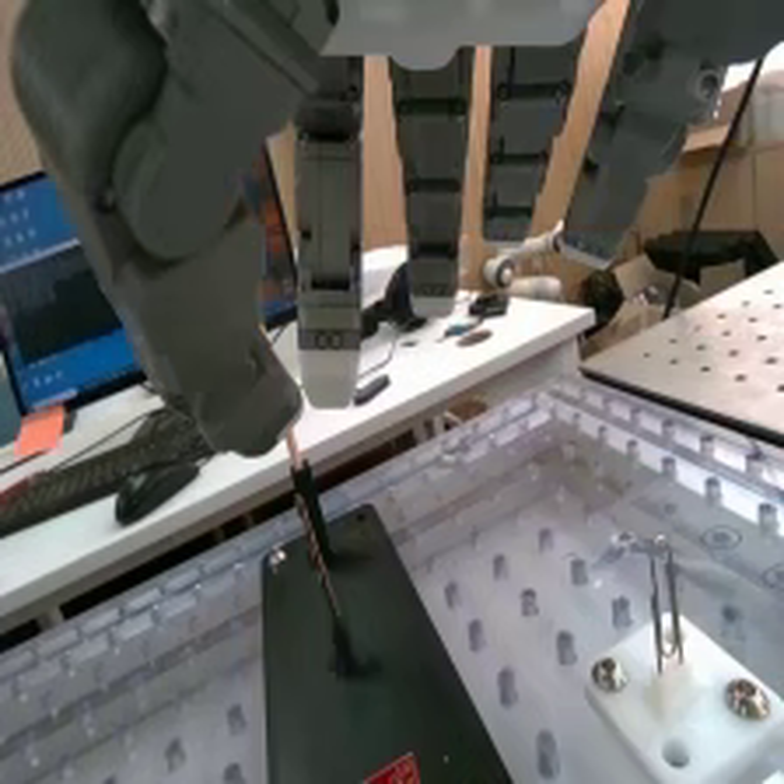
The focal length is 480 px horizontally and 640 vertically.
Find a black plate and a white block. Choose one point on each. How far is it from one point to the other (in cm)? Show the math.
Black plate: at (390, 638), depth ≈ 19.1 cm
White block: at (680, 708), depth ≈ 13.5 cm
Difference across the image ≈ 8.3 cm
Depth difference = 19.1 − 13.5 = 5.6 cm
Total distance = √(difference across the image² + depth difference²) = √(8.3² + 5.6²) = 10.0 cm
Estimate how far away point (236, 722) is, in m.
0.193
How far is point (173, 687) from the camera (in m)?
0.223
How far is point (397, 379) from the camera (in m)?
0.728
